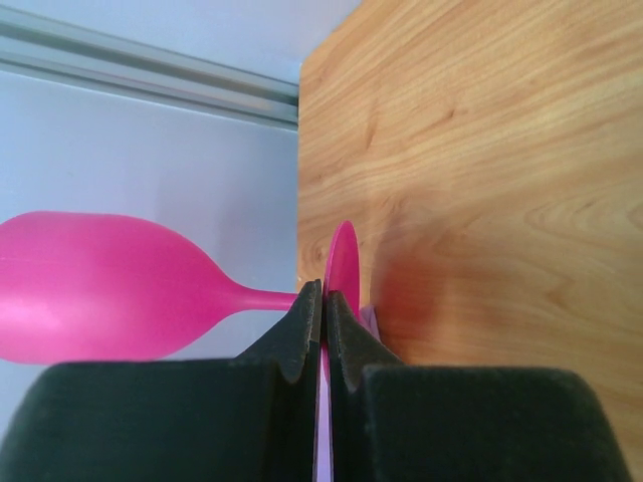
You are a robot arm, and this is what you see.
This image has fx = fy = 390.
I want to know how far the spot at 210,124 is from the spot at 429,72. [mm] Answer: 214 millimeters
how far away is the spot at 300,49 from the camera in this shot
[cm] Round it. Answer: 29 centimeters
